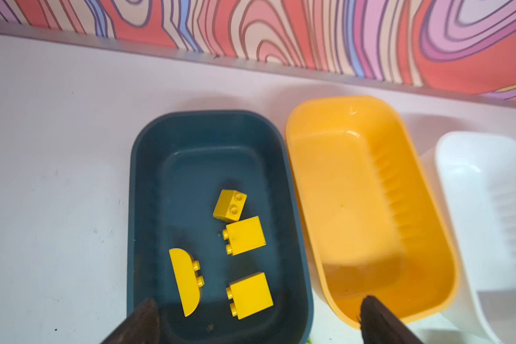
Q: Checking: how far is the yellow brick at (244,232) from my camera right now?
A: about 26 cm
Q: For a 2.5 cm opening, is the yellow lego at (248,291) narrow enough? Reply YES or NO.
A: NO
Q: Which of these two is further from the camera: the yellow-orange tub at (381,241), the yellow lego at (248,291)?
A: the yellow-orange tub
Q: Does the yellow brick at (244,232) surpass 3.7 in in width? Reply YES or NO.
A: NO
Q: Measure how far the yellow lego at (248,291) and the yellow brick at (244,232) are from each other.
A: about 6 cm
